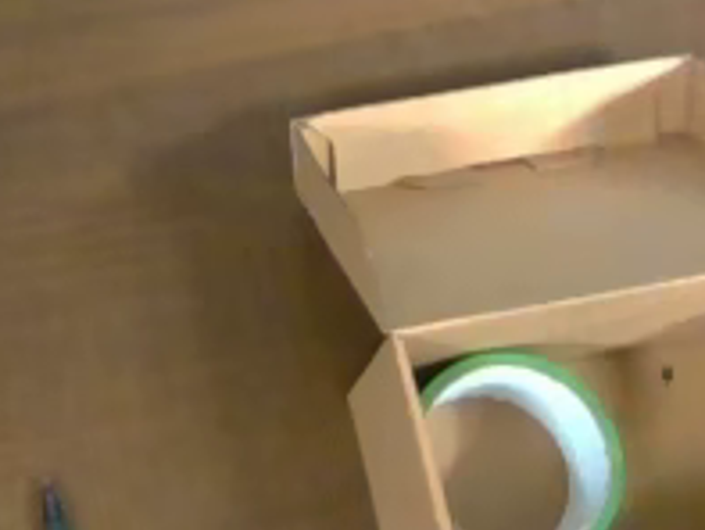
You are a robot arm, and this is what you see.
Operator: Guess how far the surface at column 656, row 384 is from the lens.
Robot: Approximately 58.1 centimetres.
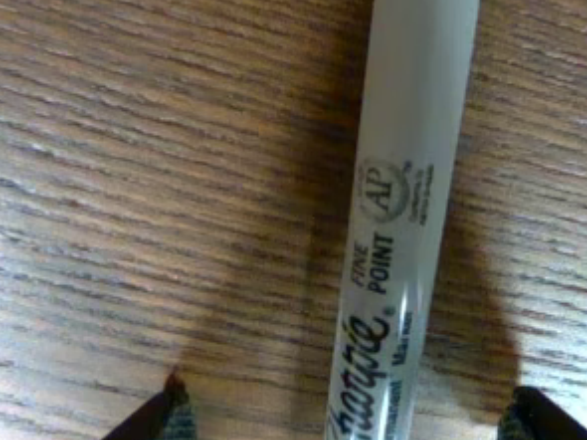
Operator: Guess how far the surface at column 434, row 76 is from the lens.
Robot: Approximately 6.6 centimetres.
